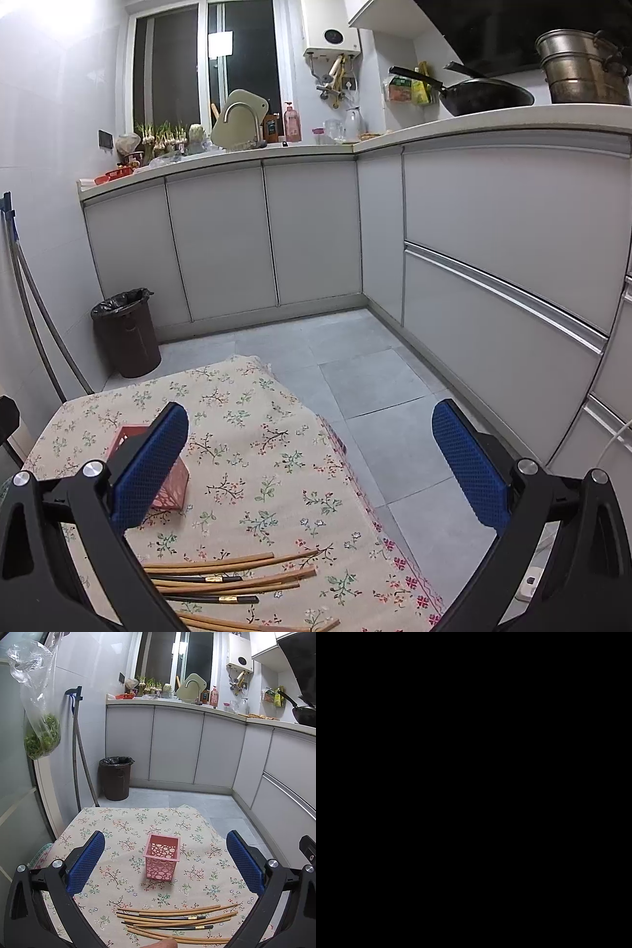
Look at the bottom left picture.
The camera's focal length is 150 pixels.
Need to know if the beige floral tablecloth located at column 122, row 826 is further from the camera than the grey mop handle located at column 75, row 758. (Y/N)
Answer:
N
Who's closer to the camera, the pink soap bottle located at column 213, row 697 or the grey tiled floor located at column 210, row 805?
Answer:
grey tiled floor
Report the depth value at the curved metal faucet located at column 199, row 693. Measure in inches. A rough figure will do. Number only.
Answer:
52
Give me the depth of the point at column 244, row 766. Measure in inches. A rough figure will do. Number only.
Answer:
44
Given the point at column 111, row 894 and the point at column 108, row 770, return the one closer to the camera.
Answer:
point at column 111, row 894
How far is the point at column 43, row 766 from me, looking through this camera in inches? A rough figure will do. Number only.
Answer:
15
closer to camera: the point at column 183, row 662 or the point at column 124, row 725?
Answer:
point at column 124, row 725
